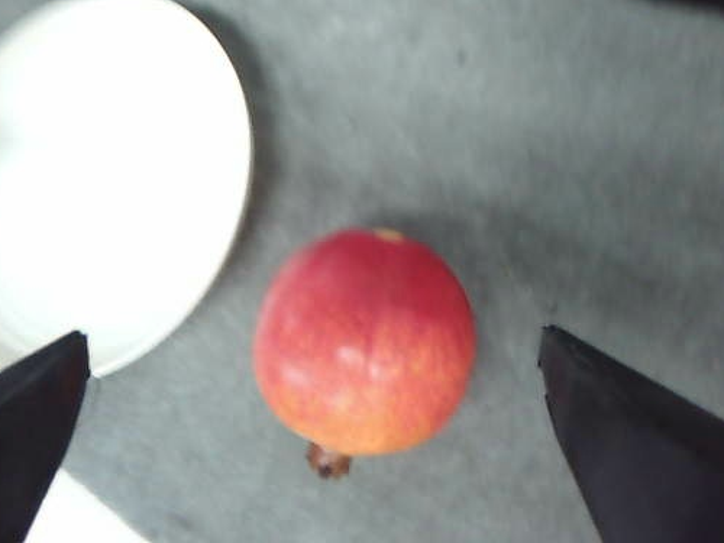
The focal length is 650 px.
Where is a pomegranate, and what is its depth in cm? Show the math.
Position in the image: (365, 339)
Endpoints: (321, 239), (405, 448)
Size in pixels = sqrt((405 - 321)^2 + (448 - 239)^2) = 225 px
Real size: about 7.4 cm
Depth = focal length * real size / size in pixels = 650 * 7.4 / 225 = 21.4 cm
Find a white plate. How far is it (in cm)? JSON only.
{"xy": [89, 173], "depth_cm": 35.2}
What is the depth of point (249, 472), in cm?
28.5
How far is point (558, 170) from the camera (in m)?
0.26
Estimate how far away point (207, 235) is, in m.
0.31
